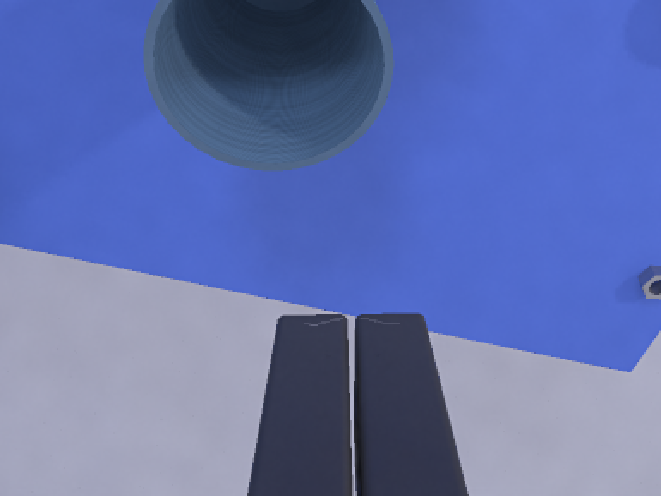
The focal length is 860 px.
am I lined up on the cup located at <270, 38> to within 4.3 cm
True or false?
false

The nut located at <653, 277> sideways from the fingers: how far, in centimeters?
16.5 cm to the right

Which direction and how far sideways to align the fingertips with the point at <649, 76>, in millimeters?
143 mm to the right

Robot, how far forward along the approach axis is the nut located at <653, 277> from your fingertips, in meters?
0.265 m

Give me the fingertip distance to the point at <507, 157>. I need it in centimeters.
32.6 cm

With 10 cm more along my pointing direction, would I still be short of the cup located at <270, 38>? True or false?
true

